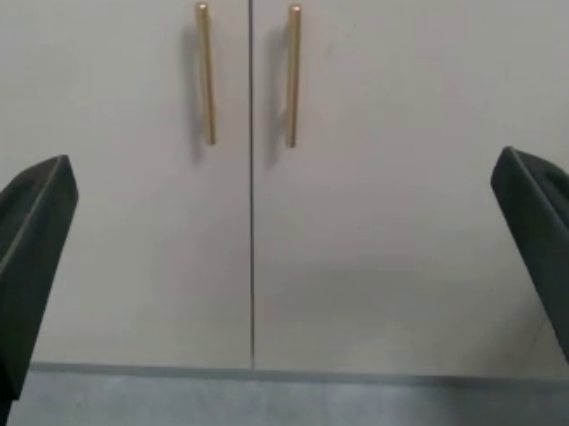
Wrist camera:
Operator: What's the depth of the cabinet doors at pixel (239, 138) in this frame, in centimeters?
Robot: 58.2 centimeters
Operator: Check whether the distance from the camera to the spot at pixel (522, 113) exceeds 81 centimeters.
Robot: no
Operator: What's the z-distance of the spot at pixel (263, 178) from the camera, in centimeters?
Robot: 61.8 centimeters
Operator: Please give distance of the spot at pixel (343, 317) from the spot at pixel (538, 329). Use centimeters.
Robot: 27.2 centimeters
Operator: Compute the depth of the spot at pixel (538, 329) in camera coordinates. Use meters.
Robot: 0.799 meters
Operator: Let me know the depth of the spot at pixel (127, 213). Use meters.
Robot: 0.651 meters
